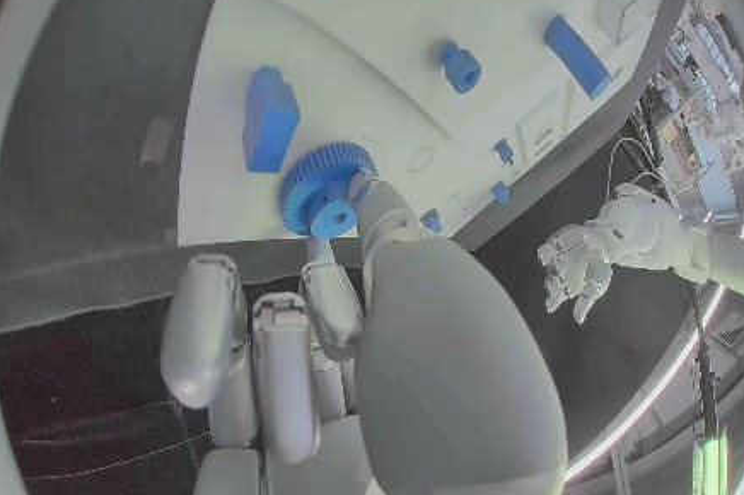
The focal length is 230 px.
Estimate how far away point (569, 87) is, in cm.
15.2
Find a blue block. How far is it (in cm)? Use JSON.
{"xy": [272, 113], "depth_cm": 5.4}
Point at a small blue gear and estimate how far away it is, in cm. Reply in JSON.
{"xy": [314, 200], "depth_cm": 12.0}
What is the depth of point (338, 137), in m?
0.11
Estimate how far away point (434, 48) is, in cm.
7.5
